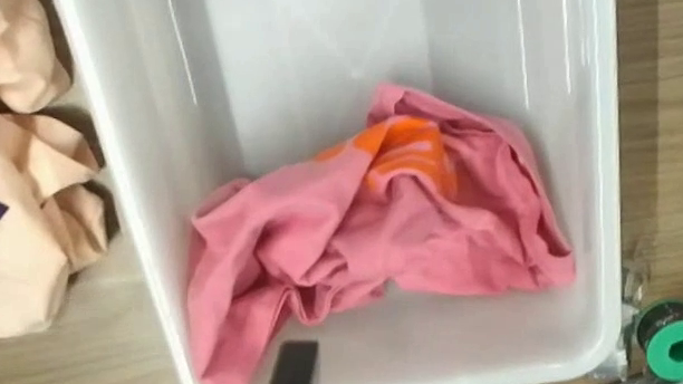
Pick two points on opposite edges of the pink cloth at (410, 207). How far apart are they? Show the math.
Actual span ≈ 22.9 cm
Endpoints: (189, 287), (535, 163)
Span in the image = √((535 - 189)² + (287 - 163)²) = 368 px
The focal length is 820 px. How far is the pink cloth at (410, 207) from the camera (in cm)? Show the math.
Depth = focal length · actual span / span in the image = 820 · 22.9 / 368 = 51.0 cm
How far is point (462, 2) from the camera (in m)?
0.50
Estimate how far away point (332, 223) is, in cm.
47.9
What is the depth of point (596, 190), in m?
0.45
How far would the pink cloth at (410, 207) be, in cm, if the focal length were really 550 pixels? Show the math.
Depth = focal length · actual span / span in the image = 550 · 22.9 / 368 = 34.2 cm
